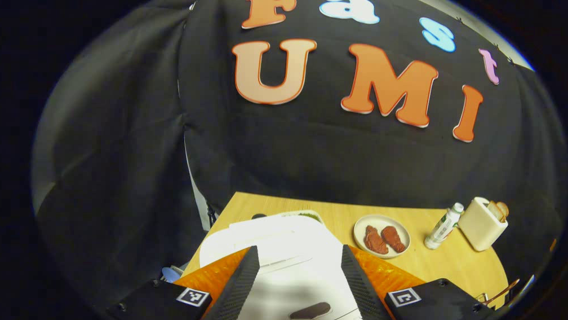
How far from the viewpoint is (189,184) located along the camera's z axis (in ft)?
2.807

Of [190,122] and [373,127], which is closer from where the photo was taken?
[373,127]

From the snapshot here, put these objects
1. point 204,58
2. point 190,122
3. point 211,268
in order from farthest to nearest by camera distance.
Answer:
point 190,122 > point 204,58 > point 211,268

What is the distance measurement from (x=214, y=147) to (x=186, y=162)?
8.76 inches

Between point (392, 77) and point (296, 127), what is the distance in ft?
1.259

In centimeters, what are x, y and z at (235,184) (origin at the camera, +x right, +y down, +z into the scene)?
(-22.6, 12.3, 80.5)

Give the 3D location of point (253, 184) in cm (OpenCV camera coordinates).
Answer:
(-13.7, 12.0, 78.3)

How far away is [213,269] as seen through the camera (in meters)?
0.100

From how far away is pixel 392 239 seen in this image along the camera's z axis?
46.1 centimetres

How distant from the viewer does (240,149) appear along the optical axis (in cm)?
70.5

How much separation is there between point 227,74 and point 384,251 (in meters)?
0.838

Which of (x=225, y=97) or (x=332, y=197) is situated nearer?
(x=225, y=97)

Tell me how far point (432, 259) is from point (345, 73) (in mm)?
766

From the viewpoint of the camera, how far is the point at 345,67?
1.508ft

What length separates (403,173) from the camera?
61.9 centimetres

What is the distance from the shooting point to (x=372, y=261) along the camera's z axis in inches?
4.08

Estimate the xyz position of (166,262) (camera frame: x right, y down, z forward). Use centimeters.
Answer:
(-70.5, 63.2, 71.5)

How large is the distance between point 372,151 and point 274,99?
0.404m

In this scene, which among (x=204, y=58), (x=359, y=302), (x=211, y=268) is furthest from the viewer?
(x=204, y=58)

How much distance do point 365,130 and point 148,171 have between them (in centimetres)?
84.9

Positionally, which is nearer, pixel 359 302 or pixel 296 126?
pixel 359 302

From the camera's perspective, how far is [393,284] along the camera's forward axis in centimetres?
6.8

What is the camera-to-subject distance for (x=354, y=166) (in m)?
0.647
